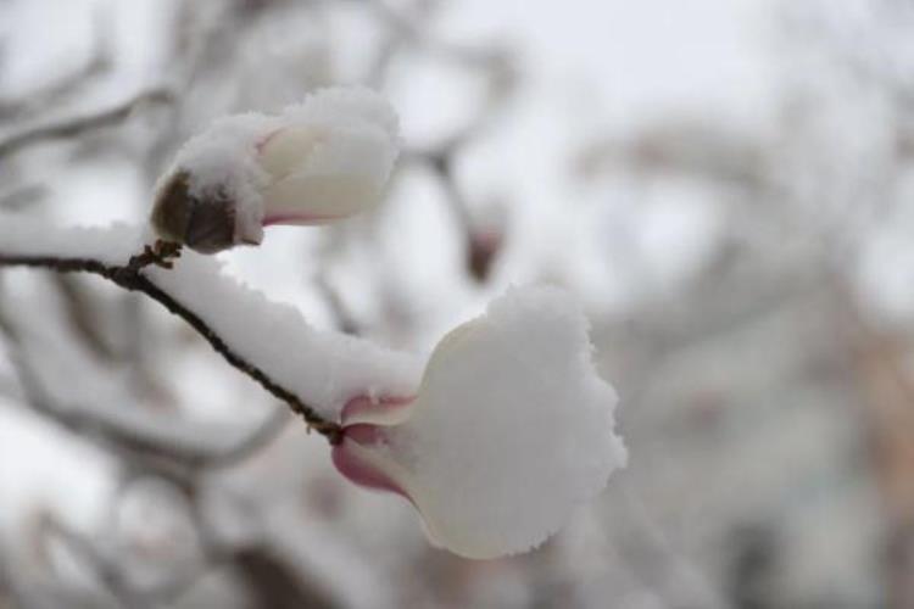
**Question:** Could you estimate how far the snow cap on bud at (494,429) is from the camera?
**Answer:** around 18.2 inches

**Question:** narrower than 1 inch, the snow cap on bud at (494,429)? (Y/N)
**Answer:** N

